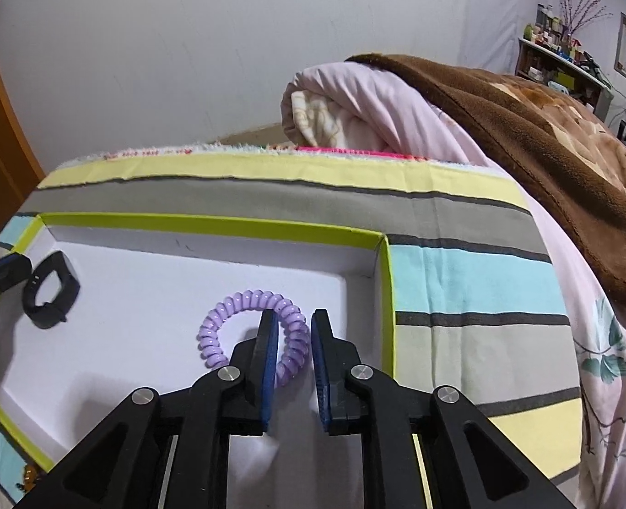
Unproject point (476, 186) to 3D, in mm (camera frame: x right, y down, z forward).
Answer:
(140, -56, 206)

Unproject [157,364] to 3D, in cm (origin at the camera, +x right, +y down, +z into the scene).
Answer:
(-7.9, 5.8, 12.1)

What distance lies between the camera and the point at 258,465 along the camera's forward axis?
0.095m

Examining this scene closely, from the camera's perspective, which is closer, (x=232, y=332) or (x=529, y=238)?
(x=232, y=332)

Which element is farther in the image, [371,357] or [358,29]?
[358,29]

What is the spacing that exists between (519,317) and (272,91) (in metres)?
1.182

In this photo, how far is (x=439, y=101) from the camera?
34.8 cm

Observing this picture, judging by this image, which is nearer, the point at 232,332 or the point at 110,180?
the point at 232,332

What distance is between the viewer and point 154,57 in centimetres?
72.8

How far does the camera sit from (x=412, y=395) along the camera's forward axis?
7.0cm

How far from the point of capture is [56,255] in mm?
143

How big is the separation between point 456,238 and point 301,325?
0.117 metres

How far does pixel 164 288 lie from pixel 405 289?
140 mm

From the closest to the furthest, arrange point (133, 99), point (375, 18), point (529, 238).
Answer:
point (529, 238), point (133, 99), point (375, 18)

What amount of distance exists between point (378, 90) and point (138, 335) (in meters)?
0.420

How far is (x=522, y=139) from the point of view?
0.316 meters

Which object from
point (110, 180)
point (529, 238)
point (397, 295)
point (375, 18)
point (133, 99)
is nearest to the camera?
point (397, 295)

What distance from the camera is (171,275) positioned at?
0.510ft

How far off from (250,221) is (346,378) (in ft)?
0.307

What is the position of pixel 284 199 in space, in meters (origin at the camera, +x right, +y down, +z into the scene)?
(-0.020, -0.039, 0.199)

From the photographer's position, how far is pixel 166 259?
0.163 metres

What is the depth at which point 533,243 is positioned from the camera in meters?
0.169

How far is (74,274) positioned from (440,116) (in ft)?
1.467
